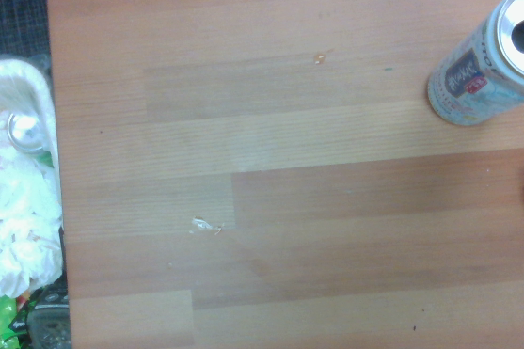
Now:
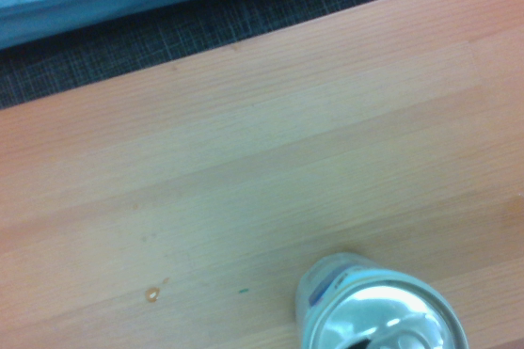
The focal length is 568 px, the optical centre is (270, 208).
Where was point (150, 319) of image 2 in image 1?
[314, 76]
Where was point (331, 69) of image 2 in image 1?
out of view
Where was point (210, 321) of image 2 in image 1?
[359, 86]
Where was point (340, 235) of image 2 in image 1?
hidden
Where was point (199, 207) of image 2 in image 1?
[366, 0]
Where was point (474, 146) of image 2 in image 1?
out of view
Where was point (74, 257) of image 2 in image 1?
[266, 19]
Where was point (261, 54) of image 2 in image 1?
out of view
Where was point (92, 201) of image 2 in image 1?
out of view
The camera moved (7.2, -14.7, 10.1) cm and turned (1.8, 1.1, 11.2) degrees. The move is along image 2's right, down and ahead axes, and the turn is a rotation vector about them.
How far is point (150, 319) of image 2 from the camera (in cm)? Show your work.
In image 1: (314, 76)
Lens distortion: small
With the camera's turn undone = (314, 76) rotated by (-1.8, -1.1, -11.2) degrees = (278, 90)
Disparity in y = 90 − 319 = -229 px
Pixels from centre = 90 − 208 = -118 px
Depth = (focal length × move down − pixels from centre × move ahead) / disparity = (568 × (-14.7) − (-118) × 10.1) / (-229) = (-8349.6 − (-1191.8)) / (-229) = -7157.8 / (-229) = 31.3 cm
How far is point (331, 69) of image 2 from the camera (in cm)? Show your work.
In image 1: out of view, so can't triangulate
Depth by eye ≈ 32.6 cm
